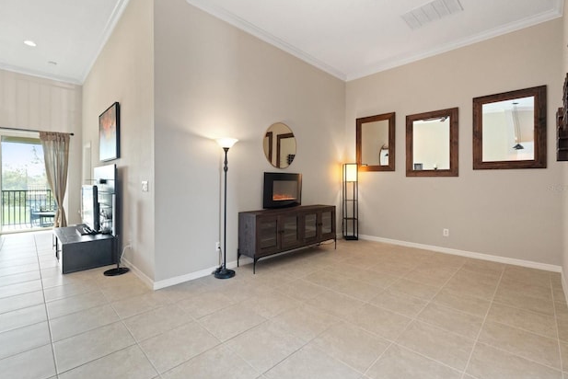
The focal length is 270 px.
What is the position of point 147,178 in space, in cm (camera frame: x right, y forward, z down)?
(-149, 296, -12)

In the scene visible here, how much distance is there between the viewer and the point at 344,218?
5410 millimetres

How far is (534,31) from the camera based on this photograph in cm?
346

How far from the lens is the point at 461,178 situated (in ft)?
13.3

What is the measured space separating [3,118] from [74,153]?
4.10 ft

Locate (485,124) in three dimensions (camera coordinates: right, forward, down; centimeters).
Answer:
(293, 383, -94)

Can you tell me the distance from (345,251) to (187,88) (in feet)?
10.8

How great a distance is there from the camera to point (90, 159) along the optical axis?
5.62 metres

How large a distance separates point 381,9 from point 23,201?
7.79 m

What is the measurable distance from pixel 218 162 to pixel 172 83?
1011 mm

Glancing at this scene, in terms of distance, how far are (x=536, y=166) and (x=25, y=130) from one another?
8.86 meters

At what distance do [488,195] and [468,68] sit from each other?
1.93m

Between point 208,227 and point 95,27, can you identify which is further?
point 95,27

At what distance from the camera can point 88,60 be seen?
514cm

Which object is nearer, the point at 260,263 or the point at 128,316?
the point at 128,316

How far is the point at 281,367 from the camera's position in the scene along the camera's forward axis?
164 centimetres

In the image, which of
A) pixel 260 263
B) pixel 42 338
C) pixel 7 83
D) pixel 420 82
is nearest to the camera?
pixel 42 338

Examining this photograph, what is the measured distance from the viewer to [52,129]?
589 centimetres

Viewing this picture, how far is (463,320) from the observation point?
2186 millimetres

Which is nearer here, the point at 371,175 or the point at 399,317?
the point at 399,317

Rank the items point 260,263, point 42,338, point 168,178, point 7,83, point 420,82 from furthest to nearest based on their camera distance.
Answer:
point 7,83 → point 420,82 → point 260,263 → point 168,178 → point 42,338

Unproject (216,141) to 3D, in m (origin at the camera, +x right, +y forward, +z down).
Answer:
(-0.80, 3.22, -0.58)

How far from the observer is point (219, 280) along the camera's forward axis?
10.2ft
